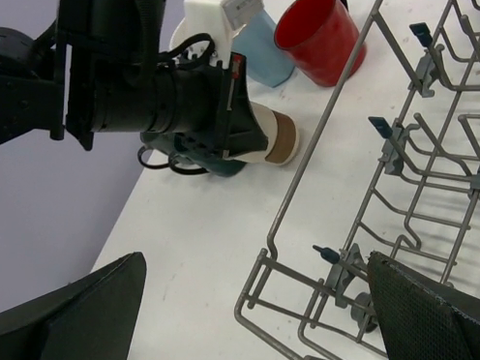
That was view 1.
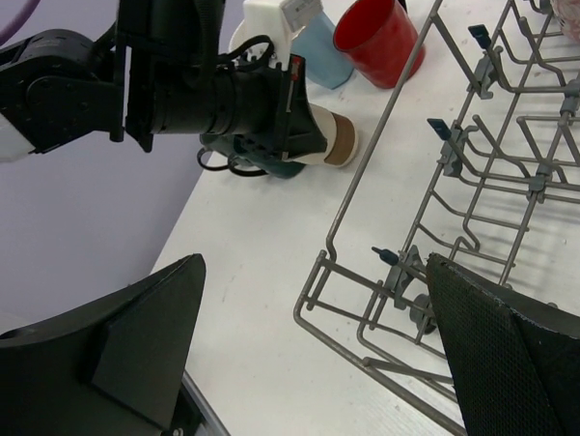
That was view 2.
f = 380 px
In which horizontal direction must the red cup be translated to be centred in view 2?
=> left
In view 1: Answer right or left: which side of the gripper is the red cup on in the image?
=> right
